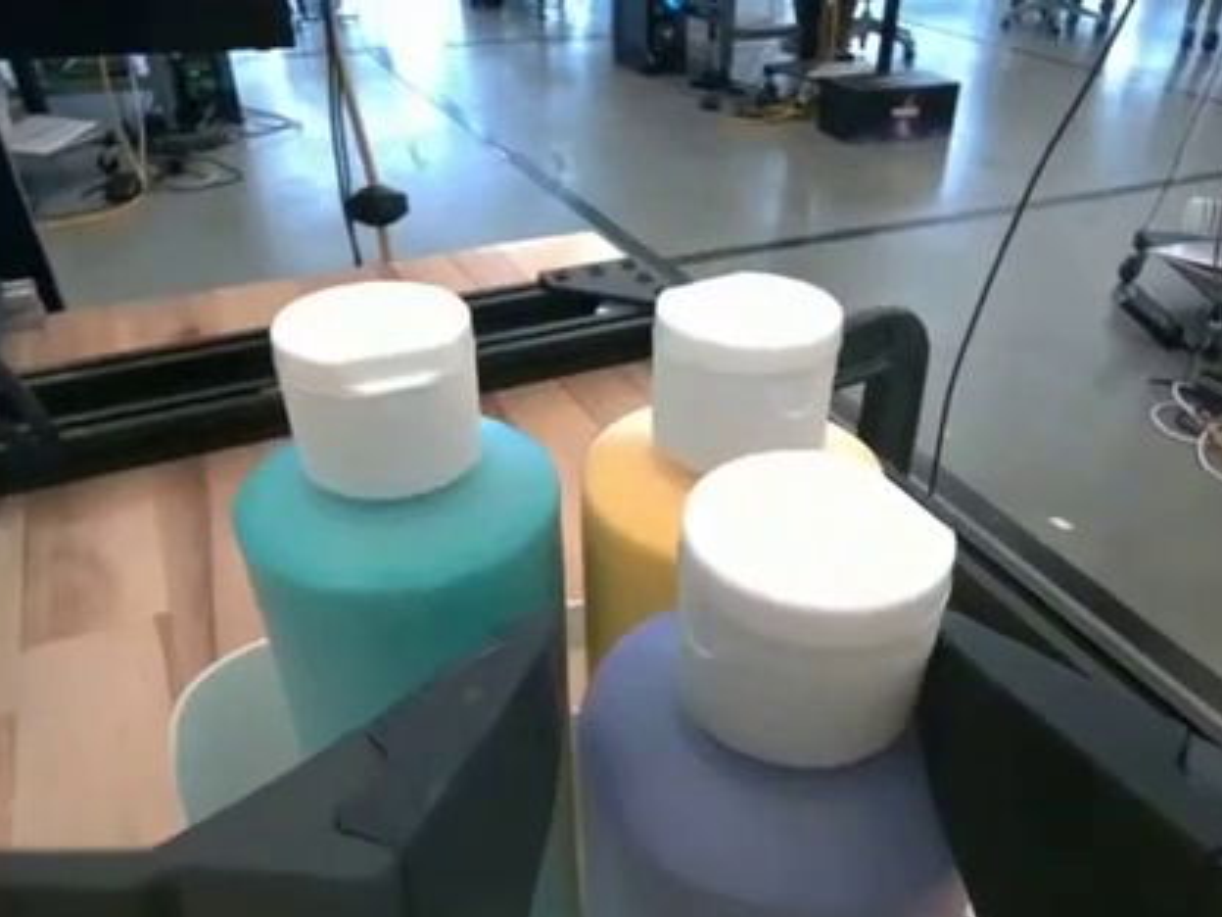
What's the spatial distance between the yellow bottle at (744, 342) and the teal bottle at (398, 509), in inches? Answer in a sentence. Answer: Taking depth into account, the yellow bottle at (744, 342) and the teal bottle at (398, 509) are 2.2 inches apart.
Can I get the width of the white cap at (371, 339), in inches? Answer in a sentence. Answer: Width-wise, the white cap at (371, 339) comes in at 1.0 inches.
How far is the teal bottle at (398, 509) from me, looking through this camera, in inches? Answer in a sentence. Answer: The teal bottle at (398, 509) is at a depth of 5.3 inches.
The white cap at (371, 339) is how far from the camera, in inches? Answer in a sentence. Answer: Measured from the camera, the white cap at (371, 339) is 5.1 inches away.
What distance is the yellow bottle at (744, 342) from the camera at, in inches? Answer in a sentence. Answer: The range from the camera to the yellow bottle at (744, 342) is 5.3 inches.
